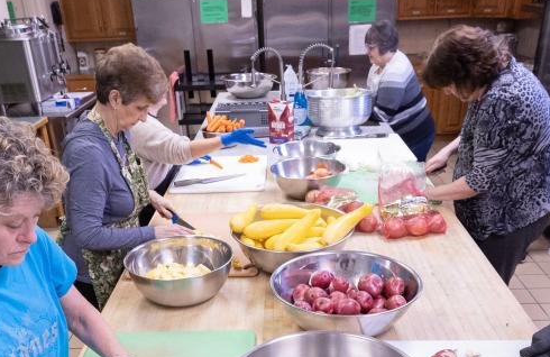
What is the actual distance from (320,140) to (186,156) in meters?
0.72

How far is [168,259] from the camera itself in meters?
1.81

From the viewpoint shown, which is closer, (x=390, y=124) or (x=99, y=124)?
(x=99, y=124)

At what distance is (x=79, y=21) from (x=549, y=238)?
5.67 meters

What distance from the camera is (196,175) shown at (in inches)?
108

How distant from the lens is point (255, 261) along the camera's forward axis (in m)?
1.73

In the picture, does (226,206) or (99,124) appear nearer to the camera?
(99,124)

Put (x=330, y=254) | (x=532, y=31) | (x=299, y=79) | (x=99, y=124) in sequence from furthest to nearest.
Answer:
(x=532, y=31), (x=299, y=79), (x=99, y=124), (x=330, y=254)

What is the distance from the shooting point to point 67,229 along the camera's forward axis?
202cm

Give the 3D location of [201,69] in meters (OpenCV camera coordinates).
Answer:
(-0.80, -1.21, 6.46)

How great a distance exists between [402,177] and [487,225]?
40 centimetres

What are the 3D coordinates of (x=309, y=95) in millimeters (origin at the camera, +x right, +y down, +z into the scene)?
(230, -509, 3502)

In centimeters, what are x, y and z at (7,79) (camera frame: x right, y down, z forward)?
(-198, -71, 443)

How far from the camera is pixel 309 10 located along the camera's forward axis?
6.18 metres

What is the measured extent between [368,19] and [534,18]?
1809 millimetres

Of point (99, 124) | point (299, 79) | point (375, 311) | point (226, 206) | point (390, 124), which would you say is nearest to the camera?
point (375, 311)

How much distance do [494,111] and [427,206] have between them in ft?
1.44

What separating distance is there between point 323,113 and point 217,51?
3262mm

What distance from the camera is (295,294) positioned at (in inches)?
57.0

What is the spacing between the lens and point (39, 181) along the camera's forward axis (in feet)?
3.53

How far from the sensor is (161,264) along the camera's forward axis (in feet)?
5.82

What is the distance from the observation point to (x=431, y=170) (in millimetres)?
2693
